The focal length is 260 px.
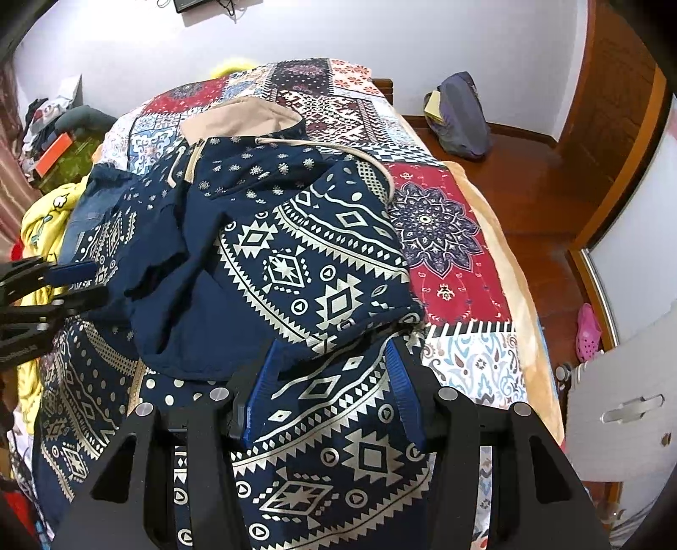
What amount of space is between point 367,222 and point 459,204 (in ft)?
0.46

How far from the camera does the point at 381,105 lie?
476 millimetres

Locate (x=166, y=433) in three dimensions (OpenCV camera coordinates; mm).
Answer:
(-52, 49, 60)

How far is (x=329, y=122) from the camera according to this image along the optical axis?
42.0cm

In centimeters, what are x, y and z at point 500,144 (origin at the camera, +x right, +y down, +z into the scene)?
(104.7, -82.9, 118.9)

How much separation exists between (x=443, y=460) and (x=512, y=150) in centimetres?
175.1

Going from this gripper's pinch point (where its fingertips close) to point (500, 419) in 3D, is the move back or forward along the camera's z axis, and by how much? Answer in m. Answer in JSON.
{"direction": "back", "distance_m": 0.067}

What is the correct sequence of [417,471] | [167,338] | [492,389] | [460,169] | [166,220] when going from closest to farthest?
[417,471]
[492,389]
[167,338]
[166,220]
[460,169]

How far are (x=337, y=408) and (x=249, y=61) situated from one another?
4.840 feet

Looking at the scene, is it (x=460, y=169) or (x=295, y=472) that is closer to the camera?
(x=295, y=472)

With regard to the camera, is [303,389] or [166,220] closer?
[303,389]

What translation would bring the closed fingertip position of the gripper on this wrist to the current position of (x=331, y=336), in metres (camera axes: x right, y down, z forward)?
(-0.001, -0.004, 0.015)

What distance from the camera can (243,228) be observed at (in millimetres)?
216

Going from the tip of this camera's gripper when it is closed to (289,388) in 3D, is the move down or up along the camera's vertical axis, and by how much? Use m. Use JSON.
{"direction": "down", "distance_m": 0.034}

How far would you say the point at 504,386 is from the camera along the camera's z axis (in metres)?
0.14

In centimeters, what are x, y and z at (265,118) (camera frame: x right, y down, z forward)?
(-9.7, -24.3, 33.2)

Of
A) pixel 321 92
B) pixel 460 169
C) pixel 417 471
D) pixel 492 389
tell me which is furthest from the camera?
pixel 321 92

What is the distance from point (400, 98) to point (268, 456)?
62.21 inches

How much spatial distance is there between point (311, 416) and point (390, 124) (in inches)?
19.09

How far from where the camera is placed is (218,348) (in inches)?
6.77

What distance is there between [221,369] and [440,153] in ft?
4.50

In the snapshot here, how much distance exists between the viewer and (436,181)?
265 millimetres

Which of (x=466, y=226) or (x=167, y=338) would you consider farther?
(x=466, y=226)

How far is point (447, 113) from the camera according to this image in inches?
39.78

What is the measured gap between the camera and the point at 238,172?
0.23 metres

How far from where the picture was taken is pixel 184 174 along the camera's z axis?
0.24m

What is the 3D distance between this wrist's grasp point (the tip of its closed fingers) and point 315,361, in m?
0.04
